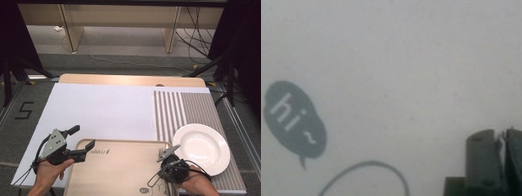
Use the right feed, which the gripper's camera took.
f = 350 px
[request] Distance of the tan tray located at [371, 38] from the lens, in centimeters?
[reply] Approximately 13.4 cm.
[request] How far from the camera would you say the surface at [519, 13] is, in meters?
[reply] Approximately 0.120 m.
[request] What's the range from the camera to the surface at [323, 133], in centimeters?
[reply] Approximately 13.3 cm.
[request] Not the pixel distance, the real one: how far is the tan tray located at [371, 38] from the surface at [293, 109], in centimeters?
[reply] Approximately 3.9 cm.
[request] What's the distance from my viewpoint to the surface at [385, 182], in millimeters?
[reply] Approximately 123 mm.
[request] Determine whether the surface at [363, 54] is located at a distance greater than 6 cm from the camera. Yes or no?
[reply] Yes.
